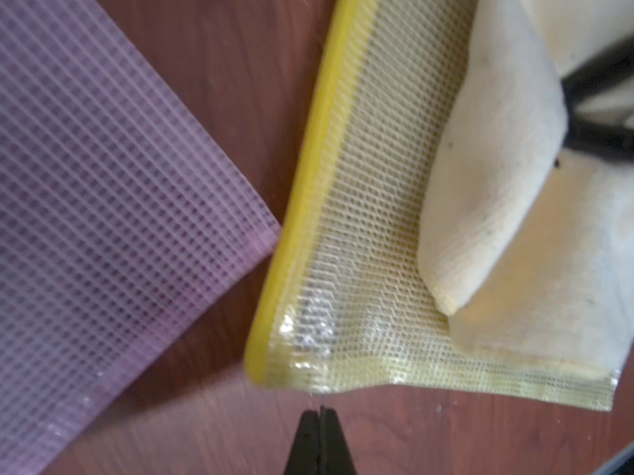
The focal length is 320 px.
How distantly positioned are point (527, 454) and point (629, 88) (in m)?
0.199

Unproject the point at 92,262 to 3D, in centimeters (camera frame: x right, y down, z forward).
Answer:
(-6.2, 0.6, 9.1)

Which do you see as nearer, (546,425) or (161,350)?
(161,350)

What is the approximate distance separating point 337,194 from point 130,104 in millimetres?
63

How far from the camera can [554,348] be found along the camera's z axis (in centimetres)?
10.2

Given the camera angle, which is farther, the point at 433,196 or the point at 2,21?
the point at 433,196

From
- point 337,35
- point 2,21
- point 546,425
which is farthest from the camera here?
point 546,425

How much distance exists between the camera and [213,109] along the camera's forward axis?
9.5 centimetres

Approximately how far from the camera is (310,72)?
0.332 ft

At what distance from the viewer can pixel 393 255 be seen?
4.75 inches

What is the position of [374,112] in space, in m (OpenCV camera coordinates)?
(0.019, -0.039, 0.106)

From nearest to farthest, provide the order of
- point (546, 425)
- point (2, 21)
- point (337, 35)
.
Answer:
1. point (2, 21)
2. point (337, 35)
3. point (546, 425)

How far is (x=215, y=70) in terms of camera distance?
0.093 m

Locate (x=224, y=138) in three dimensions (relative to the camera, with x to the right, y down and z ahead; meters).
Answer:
(-0.028, -0.028, 0.097)

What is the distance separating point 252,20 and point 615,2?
0.106 m

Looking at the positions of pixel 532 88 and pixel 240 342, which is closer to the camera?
pixel 532 88

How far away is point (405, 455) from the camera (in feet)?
0.519

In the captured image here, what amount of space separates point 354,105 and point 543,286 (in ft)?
0.267

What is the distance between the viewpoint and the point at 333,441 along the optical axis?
0.079 metres

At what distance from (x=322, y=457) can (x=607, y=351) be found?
0.093 meters

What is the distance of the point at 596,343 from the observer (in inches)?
3.91

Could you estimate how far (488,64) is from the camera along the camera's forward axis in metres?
0.091

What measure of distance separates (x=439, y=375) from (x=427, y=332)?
0.024 meters
